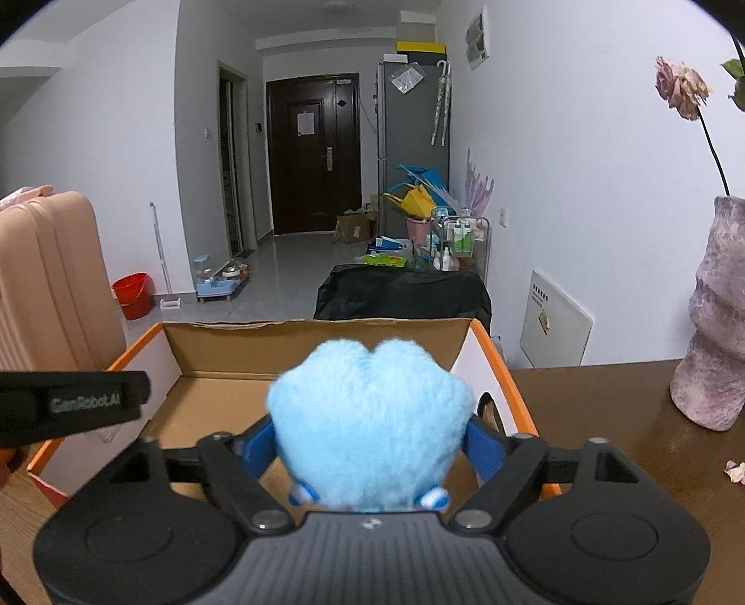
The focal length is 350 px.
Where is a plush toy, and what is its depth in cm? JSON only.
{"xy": [371, 429], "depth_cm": 11.0}
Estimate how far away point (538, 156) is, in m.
1.047
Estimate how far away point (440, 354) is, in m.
0.334
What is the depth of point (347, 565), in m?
0.045
